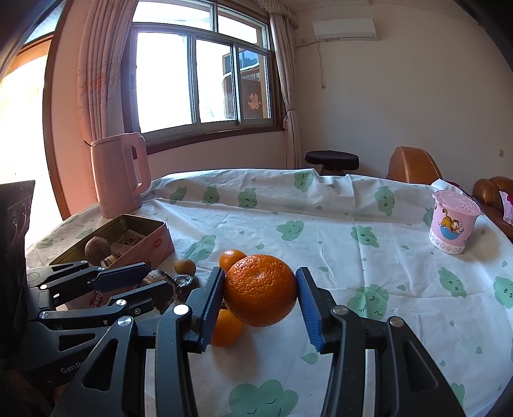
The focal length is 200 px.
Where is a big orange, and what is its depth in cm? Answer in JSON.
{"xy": [260, 285], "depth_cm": 10.2}
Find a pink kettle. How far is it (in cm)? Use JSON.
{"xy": [120, 190], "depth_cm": 41.9}
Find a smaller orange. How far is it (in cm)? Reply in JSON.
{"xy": [228, 327], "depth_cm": 14.6}
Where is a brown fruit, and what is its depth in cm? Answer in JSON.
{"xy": [184, 267], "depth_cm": 22.6}
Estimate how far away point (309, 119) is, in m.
2.231
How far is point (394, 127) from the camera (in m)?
1.676
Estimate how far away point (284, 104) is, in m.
2.066
